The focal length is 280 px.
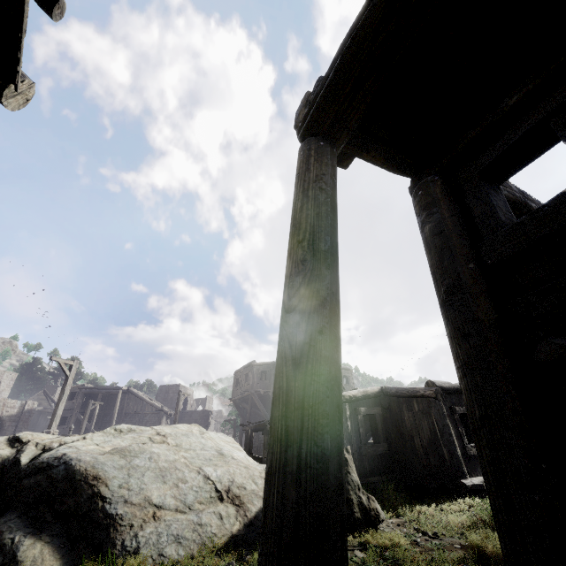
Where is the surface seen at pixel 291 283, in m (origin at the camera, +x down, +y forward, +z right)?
(0.00, 2.14, 0.06)

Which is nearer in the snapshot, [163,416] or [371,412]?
[371,412]

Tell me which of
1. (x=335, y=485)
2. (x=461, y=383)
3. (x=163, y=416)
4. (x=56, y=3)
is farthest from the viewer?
(x=163, y=416)

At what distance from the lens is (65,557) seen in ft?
13.4

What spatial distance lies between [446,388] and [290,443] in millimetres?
10596

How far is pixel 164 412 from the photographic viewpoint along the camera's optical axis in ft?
123

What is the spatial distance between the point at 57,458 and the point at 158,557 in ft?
7.83

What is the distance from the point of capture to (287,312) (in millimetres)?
2029

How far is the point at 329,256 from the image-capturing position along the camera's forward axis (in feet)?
7.29

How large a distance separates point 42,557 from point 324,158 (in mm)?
6397

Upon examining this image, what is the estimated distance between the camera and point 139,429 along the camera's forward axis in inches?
287

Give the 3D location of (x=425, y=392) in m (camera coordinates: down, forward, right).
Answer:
(3.84, 9.96, 5.03)

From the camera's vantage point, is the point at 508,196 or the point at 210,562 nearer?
the point at 210,562

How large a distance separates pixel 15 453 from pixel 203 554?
3.91 meters

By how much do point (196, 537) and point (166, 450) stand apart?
1973 millimetres

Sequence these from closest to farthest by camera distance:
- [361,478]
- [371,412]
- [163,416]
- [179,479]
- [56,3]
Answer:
[56,3] < [179,479] < [361,478] < [371,412] < [163,416]

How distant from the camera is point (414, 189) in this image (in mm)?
4105

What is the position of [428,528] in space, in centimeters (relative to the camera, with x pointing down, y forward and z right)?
(496, 572, 294)

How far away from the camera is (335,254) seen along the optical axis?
7.56ft

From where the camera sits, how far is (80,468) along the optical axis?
4.77m

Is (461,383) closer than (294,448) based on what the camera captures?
No

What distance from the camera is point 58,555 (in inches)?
160

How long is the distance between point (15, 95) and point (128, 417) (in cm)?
4158
